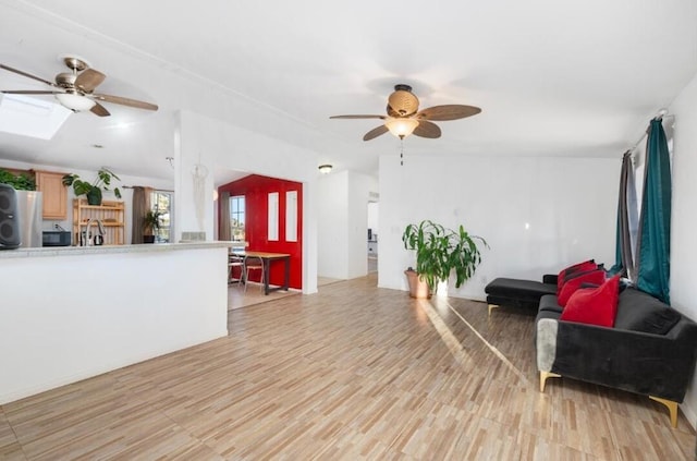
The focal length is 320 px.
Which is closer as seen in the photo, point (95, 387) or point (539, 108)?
point (95, 387)

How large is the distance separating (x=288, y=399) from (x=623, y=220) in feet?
14.5

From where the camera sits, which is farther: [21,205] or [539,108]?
[539,108]

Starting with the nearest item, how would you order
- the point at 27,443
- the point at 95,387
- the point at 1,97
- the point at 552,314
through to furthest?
the point at 27,443
the point at 95,387
the point at 552,314
the point at 1,97

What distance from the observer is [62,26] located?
233 centimetres

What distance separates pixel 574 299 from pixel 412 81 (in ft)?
8.06

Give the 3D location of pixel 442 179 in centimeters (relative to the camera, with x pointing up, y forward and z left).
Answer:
(100, 620, -185)

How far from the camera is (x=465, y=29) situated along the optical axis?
2.09 meters

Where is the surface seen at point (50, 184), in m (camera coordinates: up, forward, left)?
(0.87, 6.00, 5.65)

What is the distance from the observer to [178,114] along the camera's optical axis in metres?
3.96

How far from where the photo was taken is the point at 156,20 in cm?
221

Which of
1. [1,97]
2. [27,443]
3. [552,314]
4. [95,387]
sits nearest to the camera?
[27,443]

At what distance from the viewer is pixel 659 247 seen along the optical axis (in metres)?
2.71

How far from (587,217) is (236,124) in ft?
19.0

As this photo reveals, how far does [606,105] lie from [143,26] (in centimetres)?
411

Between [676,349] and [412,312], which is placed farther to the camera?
[412,312]

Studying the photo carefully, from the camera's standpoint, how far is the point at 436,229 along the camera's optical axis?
6.16m

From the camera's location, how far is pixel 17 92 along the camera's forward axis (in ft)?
9.01

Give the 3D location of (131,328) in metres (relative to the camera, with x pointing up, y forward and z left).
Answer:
(-0.91, 2.95, 2.02)

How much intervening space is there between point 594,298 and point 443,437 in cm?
179

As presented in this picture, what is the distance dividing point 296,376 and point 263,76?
2767 mm

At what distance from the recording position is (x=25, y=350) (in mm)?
2375

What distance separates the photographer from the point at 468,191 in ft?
19.7
